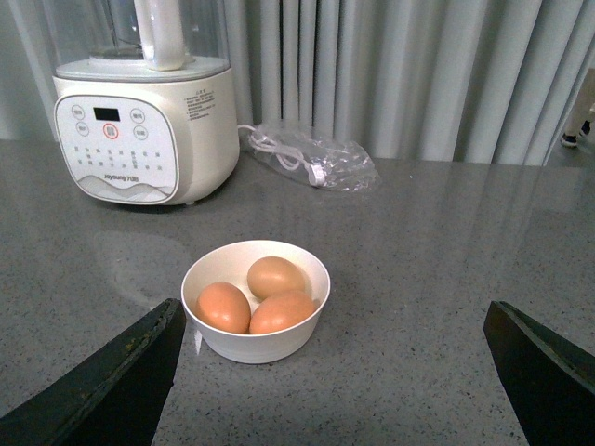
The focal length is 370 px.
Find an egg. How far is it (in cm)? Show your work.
Location: (221, 307)
Edges: (197, 298), (250, 313)
Apparent span = √((250 − 197)² + (313 − 298)²) = 55 px
Real span ≈ 4.4 cm
Distance = focal length × real span / apparent span = 370 × 4.4 / 55 = 29.6 cm
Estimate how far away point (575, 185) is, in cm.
60.4
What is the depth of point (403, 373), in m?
0.285
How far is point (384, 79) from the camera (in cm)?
65.5
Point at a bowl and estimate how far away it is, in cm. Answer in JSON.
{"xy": [228, 264], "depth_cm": 34.4}
